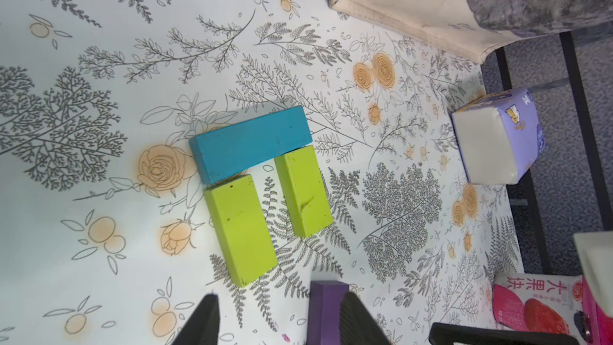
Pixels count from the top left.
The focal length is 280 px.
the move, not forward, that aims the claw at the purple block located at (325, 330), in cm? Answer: right 3.6 centimetres, down 11.2 centimetres
